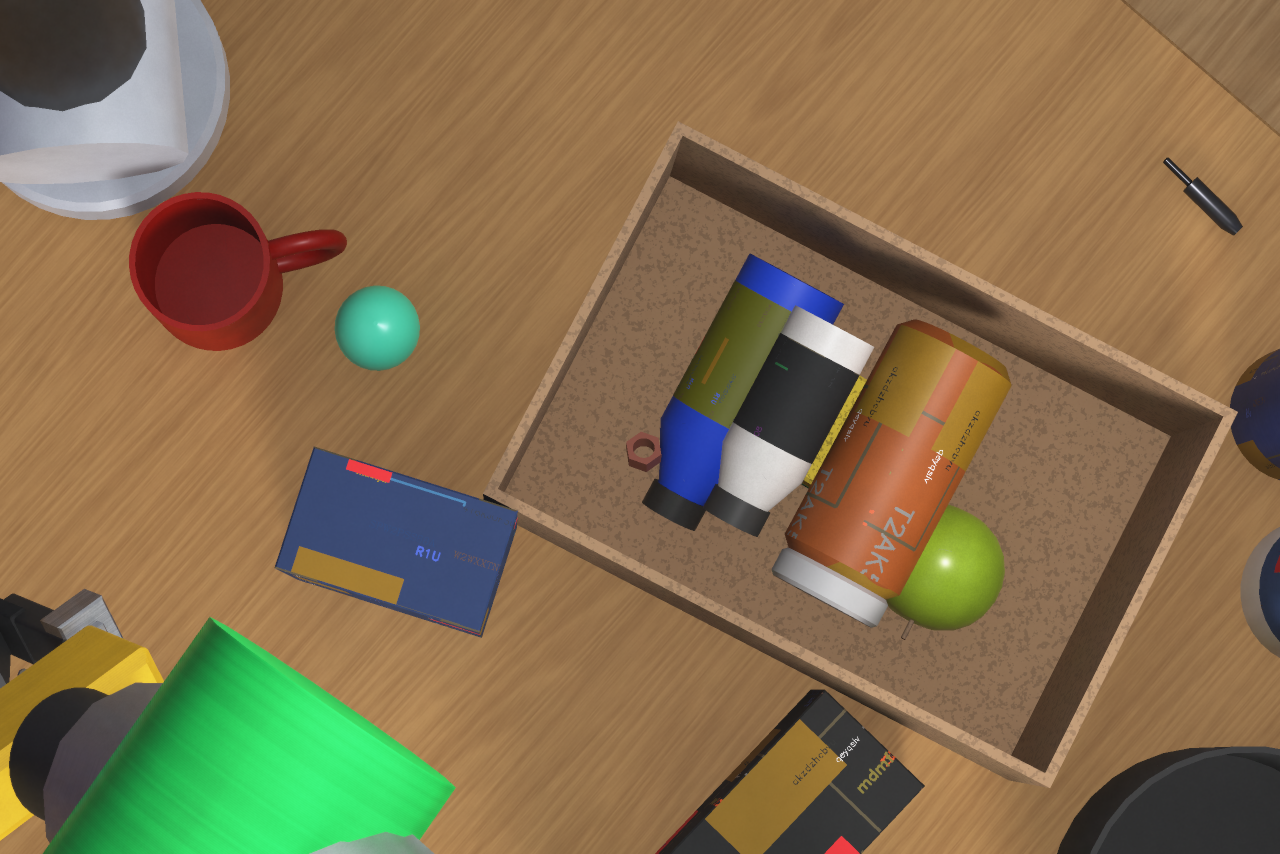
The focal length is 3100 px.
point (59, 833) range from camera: 112 cm
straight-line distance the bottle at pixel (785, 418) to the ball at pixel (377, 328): 22 cm
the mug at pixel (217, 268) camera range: 157 cm
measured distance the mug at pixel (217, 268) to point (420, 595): 25 cm
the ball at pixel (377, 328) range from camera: 154 cm
